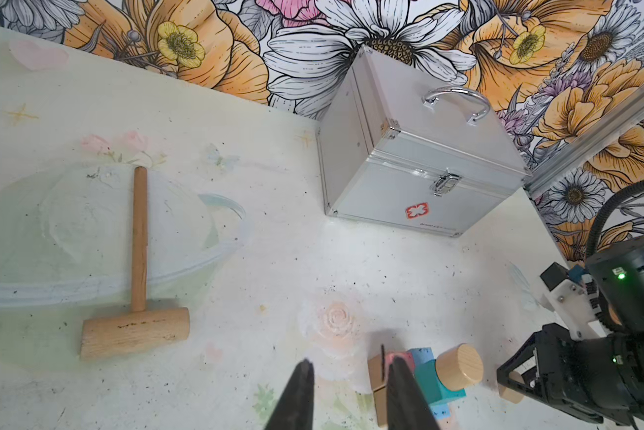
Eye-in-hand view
Is a right pan the correct fix for the wooden mallet being off-centre?
no
In a mirror-image copy of this photo, is the tan cylinder @ x=458, y=363 to the left or right of the wooden mallet?
left
Suppose the image were accidentally flipped left-to-right. On which side of centre would the tan cylinder @ x=458, y=363 then be, left or right?
left
